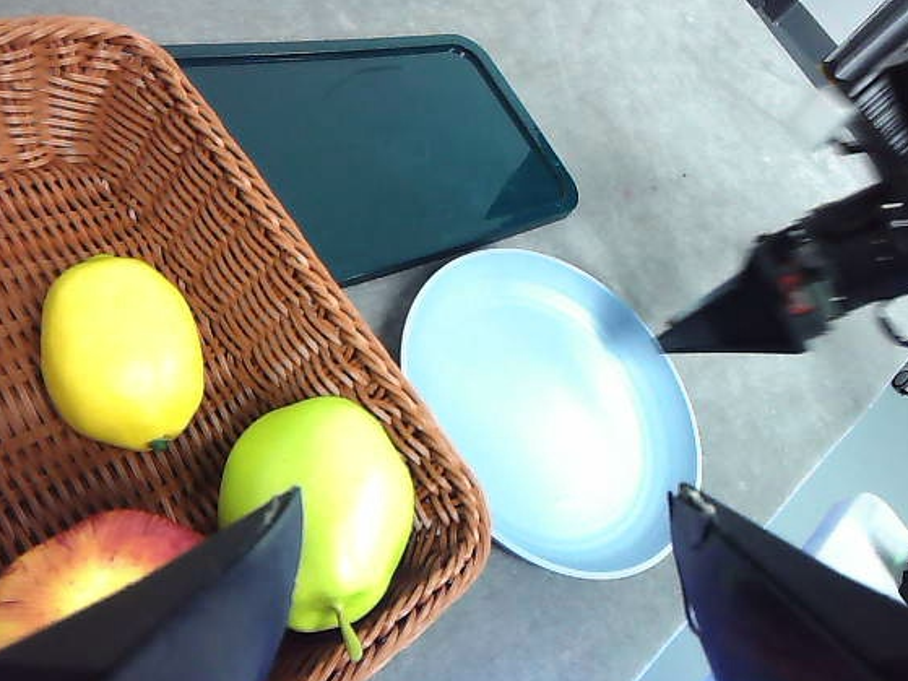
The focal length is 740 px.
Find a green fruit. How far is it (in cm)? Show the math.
Position in the image: (317, 506)
Edge pixels: (223, 477), (403, 552)
Apparent span = sqrt((403 - 223)**2 + (552 - 477)**2) = 195 px
True span ~ 7.1 cm
Distance from the camera = focal length * true span / apparent span = 740 * 7.1 / 195 = 26.9 cm
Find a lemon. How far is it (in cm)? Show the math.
Position in the image: (122, 353)
Edge pixels: (122, 257), (122, 447)
Apparent span = 447 - 257 = 190 px
True span ~ 7.1 cm
Distance from the camera = focal length * true span / apparent span = 740 * 7.1 / 190 = 27.7 cm
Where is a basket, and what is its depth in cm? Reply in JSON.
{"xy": [202, 247], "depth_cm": 33.5}
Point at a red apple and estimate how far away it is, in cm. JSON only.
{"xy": [72, 579], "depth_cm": 21.1}
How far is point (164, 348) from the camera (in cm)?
27.2
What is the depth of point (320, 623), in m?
0.25
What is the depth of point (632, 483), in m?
0.44
